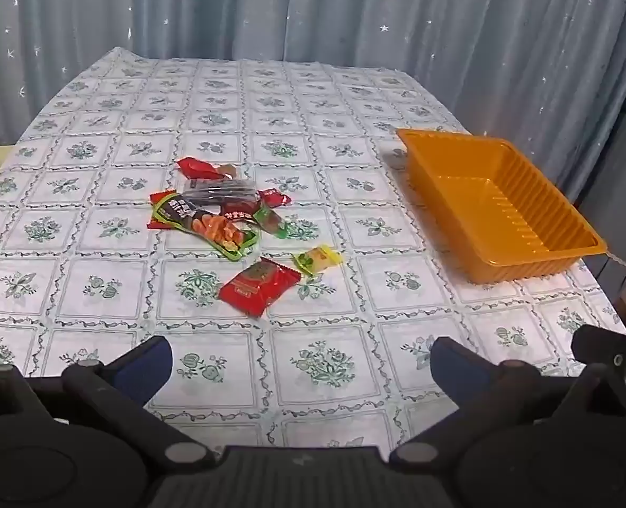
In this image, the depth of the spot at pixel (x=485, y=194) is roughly 0.566 m.
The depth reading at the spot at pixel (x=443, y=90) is 1.104 m.
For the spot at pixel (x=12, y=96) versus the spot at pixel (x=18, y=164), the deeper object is the spot at pixel (x=12, y=96).
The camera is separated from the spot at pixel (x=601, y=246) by 0.397 m.
